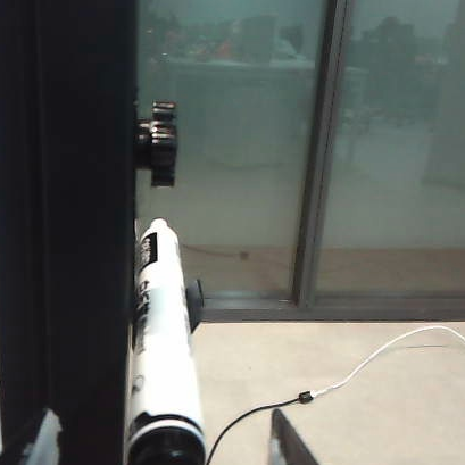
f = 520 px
fingertip line-up move for the black knob near x=156, y=134: left by 6 mm, up by 32 mm
end effector to the black knob near x=156, y=134 axial: 57 mm
